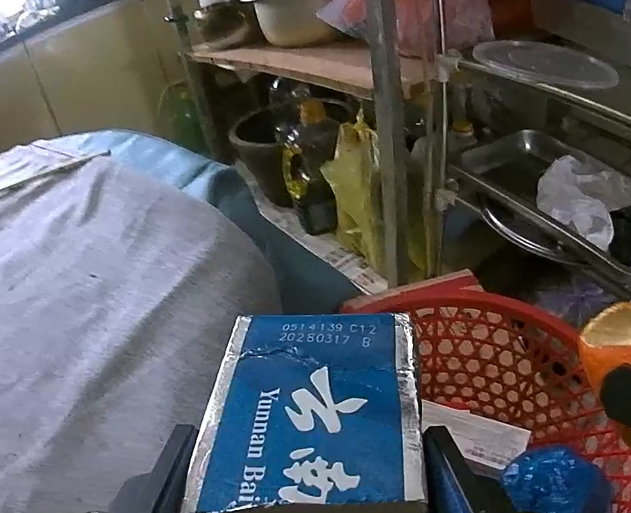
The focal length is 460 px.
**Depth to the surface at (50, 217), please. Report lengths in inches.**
~15.9in

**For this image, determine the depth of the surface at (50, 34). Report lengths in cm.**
~123.2cm

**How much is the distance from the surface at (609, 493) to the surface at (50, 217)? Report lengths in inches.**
~20.1in

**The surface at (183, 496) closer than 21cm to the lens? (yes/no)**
yes

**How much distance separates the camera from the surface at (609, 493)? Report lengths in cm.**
~20.5cm

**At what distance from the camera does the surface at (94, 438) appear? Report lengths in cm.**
~20.4cm

